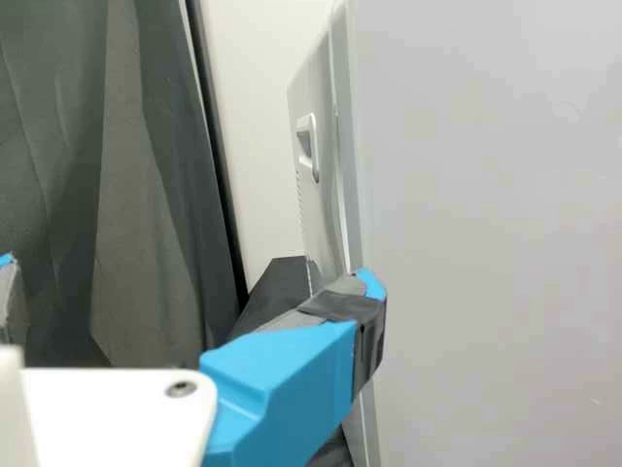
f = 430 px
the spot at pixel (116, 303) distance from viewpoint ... 64 cm
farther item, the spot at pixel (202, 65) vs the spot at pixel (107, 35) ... the spot at pixel (202, 65)
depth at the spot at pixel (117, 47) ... 62 cm
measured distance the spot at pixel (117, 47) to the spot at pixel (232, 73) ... 19 cm
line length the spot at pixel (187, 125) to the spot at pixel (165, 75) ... 8 cm
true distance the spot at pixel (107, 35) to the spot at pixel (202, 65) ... 17 cm
